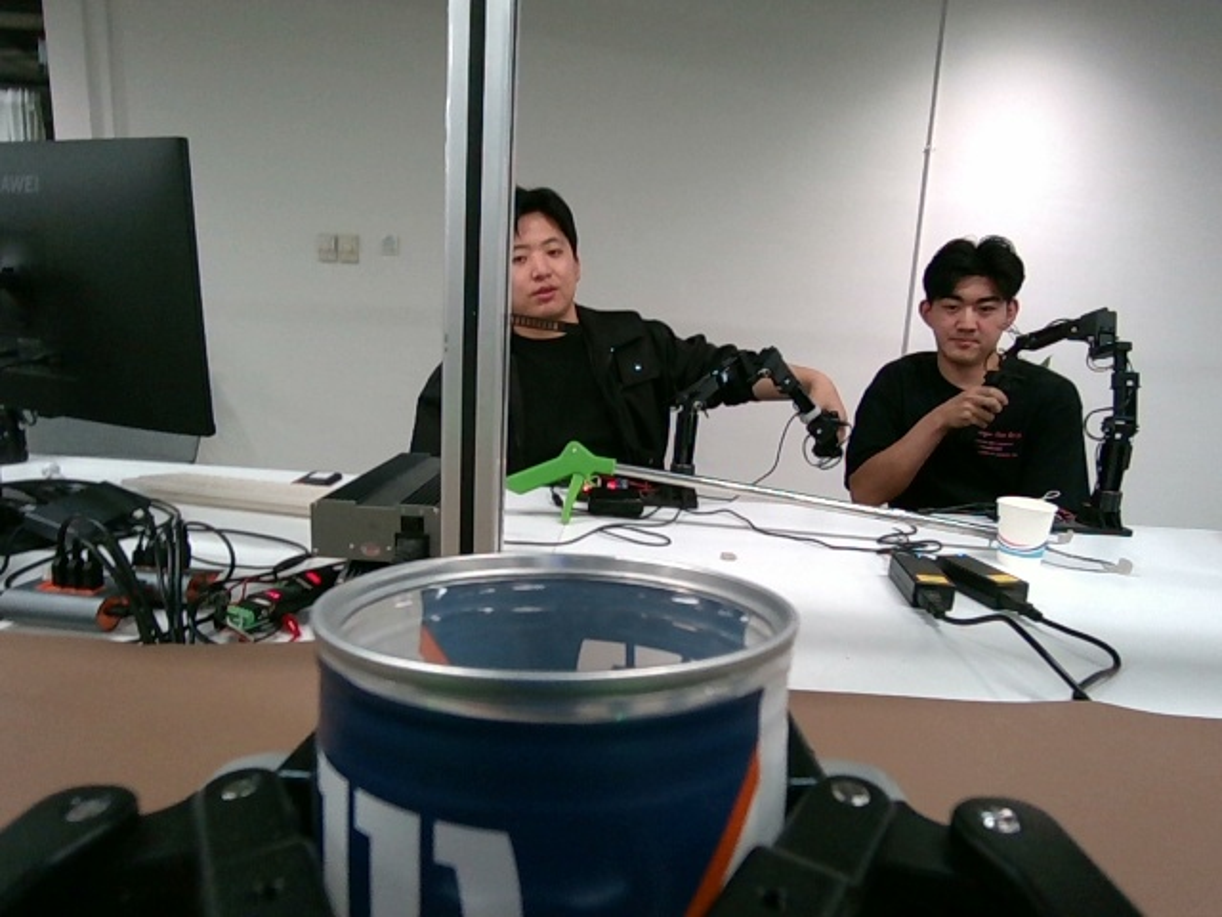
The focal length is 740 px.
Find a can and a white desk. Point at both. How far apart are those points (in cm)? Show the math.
Can: pixel (554, 725), depth ≈ 9.0 cm
White desk: pixel (869, 640), depth ≈ 71.5 cm
Difference in the image plane ≈ 28.8 cm
Depth difference = 71.5 − 9.0 = 62.5 cm
Straight-line distance = √(difference in the image plane² + depth difference²) = √(28.8² + 62.5²) = 68.8 cm
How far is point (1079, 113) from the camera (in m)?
3.100
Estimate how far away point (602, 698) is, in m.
0.092
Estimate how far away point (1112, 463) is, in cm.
116.8
